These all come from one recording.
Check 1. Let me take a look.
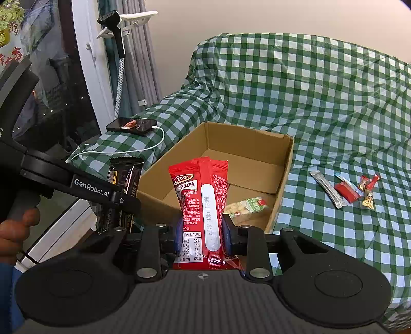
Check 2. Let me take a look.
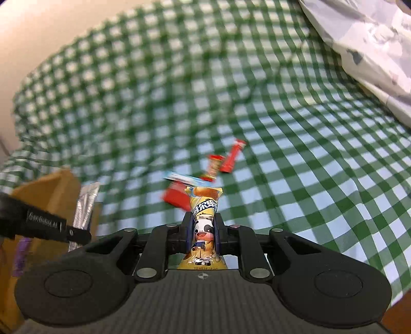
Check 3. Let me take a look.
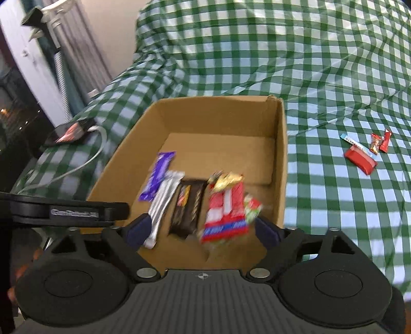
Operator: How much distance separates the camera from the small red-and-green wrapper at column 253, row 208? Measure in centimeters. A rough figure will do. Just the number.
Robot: 28
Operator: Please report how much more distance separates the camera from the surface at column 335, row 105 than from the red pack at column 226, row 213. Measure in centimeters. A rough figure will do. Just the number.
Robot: 16
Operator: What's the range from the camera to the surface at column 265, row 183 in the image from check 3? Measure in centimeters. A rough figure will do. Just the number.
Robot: 33
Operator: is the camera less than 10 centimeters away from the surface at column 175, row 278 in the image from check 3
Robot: Yep
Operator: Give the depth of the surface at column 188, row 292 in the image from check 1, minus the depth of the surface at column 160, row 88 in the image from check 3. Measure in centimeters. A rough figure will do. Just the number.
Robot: -52
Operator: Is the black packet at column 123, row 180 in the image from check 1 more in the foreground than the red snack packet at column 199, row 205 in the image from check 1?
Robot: Nope
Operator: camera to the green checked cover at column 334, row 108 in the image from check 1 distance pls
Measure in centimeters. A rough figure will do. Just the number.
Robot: 59
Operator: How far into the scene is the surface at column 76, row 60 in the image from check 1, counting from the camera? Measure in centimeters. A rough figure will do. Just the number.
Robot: 87
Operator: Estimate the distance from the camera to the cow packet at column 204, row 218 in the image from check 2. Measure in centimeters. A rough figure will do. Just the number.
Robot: 13
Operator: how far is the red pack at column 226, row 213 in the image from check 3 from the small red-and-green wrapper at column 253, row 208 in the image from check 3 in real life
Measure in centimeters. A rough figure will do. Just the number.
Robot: 4
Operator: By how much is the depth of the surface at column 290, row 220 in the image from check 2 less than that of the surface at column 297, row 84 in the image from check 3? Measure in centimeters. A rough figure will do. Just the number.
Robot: 19
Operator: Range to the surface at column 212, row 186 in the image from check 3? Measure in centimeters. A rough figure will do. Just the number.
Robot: 35
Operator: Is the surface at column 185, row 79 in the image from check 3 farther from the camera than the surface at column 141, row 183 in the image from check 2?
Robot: Yep
